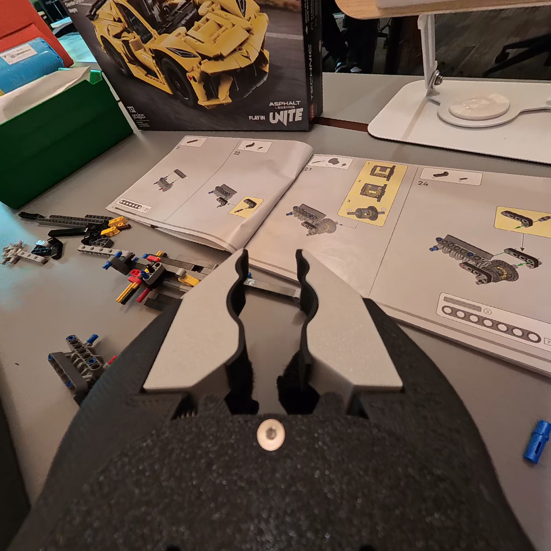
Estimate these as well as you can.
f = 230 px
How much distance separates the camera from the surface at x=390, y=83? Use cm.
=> 38.9 centimeters.
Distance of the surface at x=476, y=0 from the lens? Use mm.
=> 182 millimeters.
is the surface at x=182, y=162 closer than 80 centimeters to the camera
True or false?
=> True.
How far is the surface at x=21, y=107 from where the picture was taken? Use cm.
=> 36.6 centimeters.
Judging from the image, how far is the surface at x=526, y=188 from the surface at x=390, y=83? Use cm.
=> 29.9 centimeters.
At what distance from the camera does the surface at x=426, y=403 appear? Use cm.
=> 5.9 centimeters.
